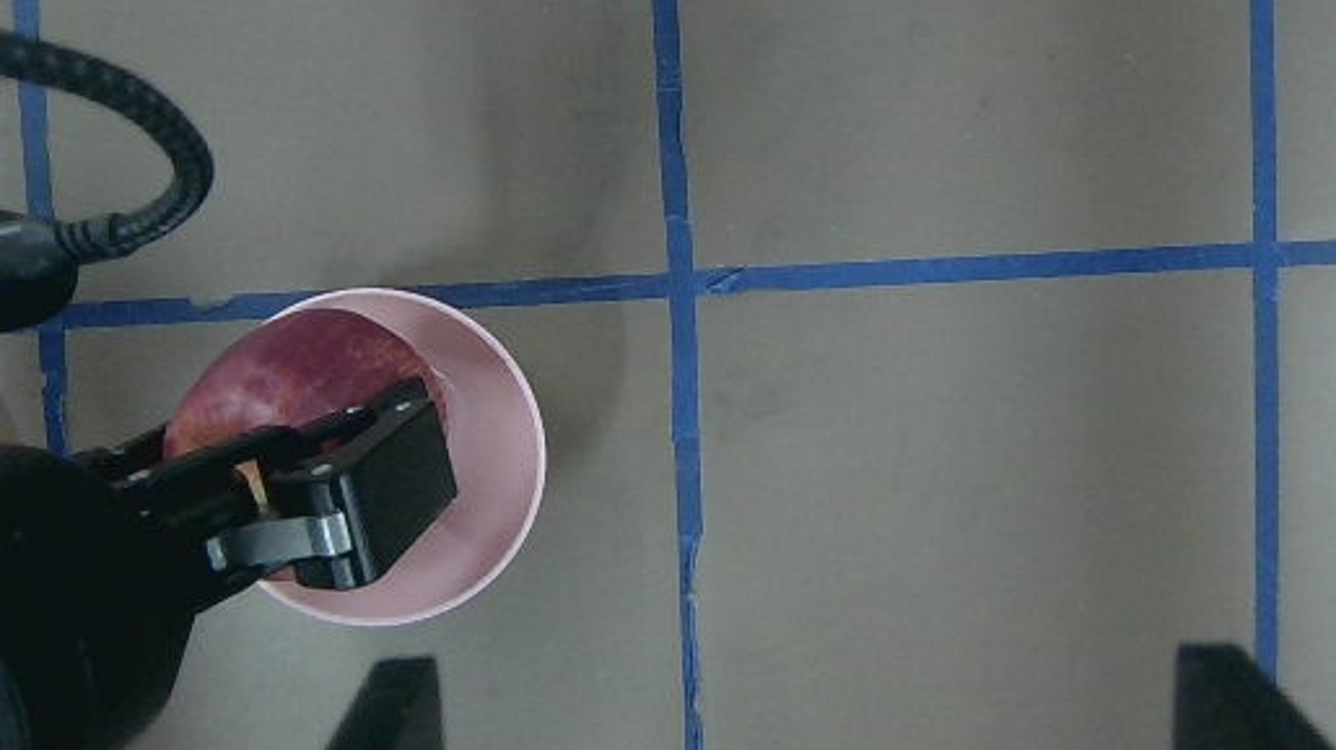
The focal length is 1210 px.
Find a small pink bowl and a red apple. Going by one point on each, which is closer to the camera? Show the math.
Small pink bowl: pixel (494, 429), depth ≈ 46.0 cm
Red apple: pixel (310, 364), depth ≈ 36.4 cm
Depths: 36.4 < 46.0
Closer to the camera: red apple
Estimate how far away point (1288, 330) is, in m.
0.49
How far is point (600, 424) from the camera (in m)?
0.48
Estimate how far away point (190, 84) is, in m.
0.46
